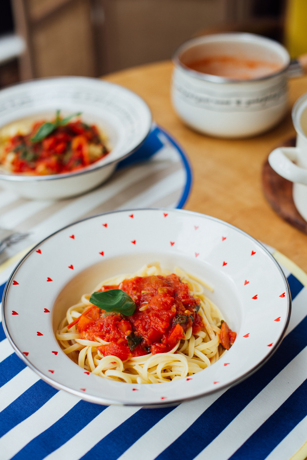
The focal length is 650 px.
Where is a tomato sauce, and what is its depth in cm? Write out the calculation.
Pixel: (147, 318)
Opposite edges: (82, 338), (198, 299)
Apparent size = √((198 - 82)² + (338 - 299)²) = 122 px
Physical size ≈ 10.4 cm
Depth = focal length · physical size / apparent size = 650 · 10.4 / 122 = 55.4 cm
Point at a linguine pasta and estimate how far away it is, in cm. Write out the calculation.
Pixel: (148, 363)
Opposite edges: (62, 349), (220, 332)
Apparent size = √((220 - 62)² + (349 - 332)²) = 159 px
Physical size ≈ 13.4 cm
Depth = focal length · physical size / apparent size = 650 · 13.4 / 159 = 54.8 cm
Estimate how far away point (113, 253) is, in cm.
59.8
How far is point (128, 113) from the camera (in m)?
0.782
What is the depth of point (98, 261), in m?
0.595
